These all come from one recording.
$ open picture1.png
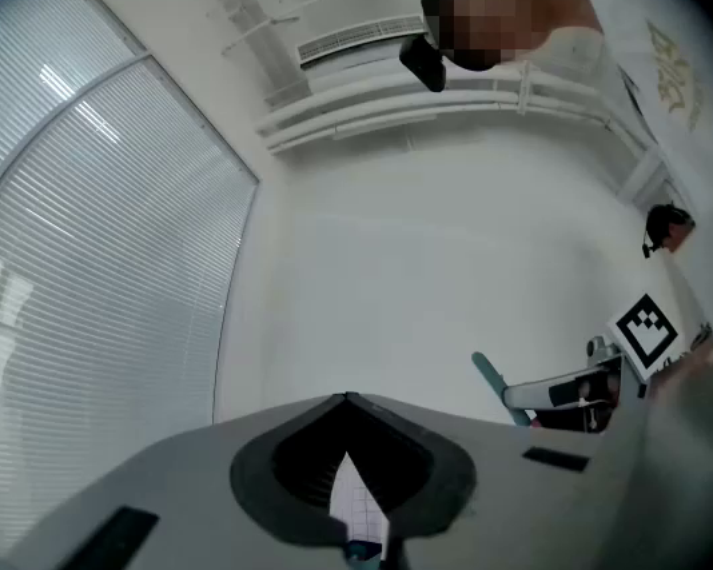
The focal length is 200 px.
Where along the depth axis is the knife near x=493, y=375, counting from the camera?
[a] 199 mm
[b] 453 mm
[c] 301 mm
[a]
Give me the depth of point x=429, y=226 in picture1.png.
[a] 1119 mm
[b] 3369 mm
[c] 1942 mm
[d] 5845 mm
[a]
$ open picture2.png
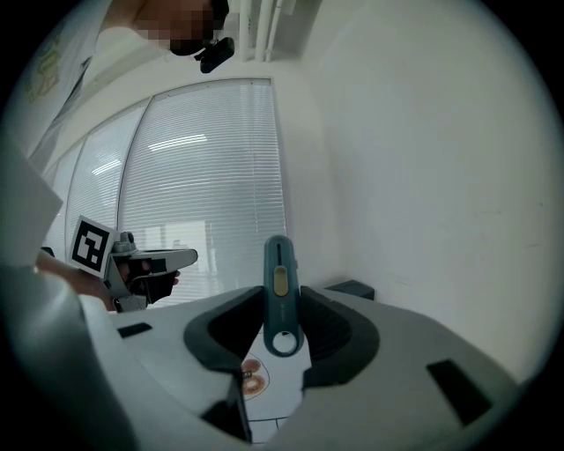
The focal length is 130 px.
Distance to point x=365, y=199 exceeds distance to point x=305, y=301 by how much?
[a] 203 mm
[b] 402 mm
[b]
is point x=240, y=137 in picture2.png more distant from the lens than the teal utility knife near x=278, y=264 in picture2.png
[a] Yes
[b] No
[a]
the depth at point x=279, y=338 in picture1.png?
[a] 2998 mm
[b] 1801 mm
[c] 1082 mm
[c]
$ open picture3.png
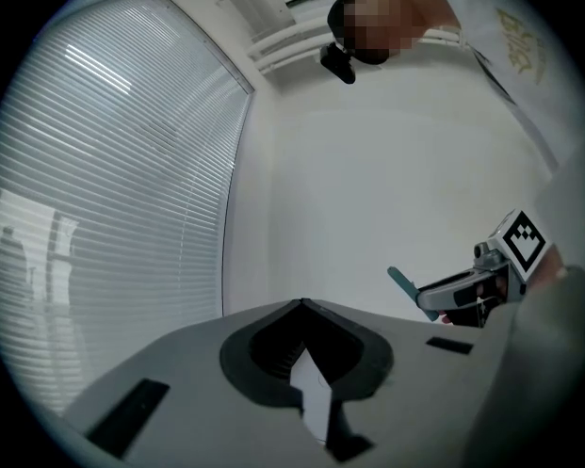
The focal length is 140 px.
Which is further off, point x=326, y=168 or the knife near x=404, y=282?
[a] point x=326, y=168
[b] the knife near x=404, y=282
[a]
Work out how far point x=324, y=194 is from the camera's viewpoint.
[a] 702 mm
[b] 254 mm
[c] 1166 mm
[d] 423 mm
[a]
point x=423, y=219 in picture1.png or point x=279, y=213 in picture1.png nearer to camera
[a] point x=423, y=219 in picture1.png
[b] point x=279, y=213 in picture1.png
[a]
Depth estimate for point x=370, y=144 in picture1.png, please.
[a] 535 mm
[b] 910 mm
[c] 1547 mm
[c]
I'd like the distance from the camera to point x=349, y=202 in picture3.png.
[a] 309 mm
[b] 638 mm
[b]
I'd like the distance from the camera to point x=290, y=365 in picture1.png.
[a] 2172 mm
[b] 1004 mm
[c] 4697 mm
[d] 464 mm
[b]
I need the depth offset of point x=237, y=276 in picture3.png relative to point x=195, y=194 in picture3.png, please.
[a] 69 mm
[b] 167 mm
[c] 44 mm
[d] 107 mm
[d]
